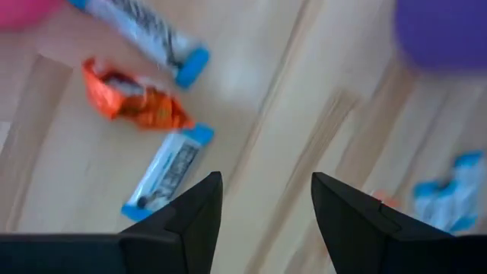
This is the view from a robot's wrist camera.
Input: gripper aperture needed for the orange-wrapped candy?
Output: Around 1 inch.
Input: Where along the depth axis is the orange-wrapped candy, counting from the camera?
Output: Around 6 inches.
